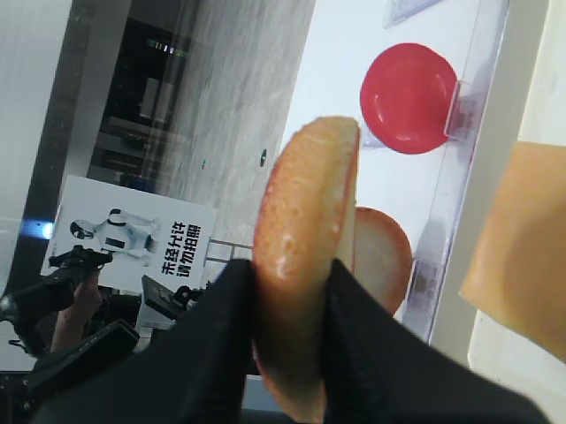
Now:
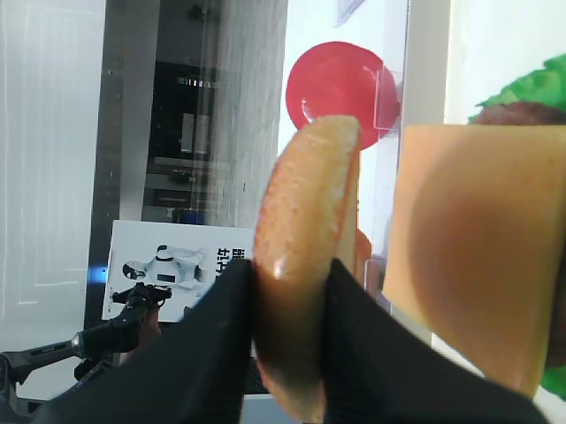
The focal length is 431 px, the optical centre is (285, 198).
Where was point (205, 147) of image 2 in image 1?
[166, 116]
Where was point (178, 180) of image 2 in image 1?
[131, 145]
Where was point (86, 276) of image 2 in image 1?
[18, 228]
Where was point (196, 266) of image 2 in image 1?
[149, 235]
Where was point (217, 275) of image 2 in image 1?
[169, 248]
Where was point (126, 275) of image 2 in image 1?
[74, 233]
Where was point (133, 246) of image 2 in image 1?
[85, 204]
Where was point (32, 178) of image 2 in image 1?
out of view
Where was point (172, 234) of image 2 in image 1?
[127, 199]
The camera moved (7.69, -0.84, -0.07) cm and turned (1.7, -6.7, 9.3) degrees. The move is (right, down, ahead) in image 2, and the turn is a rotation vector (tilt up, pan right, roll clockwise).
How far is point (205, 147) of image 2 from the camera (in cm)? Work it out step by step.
Same point in image 1: (166, 116)
Lens distortion: small
Without the rotation = (166, 116) rotated by (-1.7, 6.7, -9.3) degrees = (209, 147)
Shift in x = 209 − 205 = 4 px, too small to triangulate
Estimated depth ≈ 677.1 cm
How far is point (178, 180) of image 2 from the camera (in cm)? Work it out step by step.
Same point in image 1: (131, 145)
Lens distortion: small
Without the rotation = (131, 145) rotated by (-1.7, 6.7, -9.3) degrees = (181, 180)
Shift in x = 181 − 178 = 3 px, too small to triangulate
Estimated depth ≈ 664.1 cm
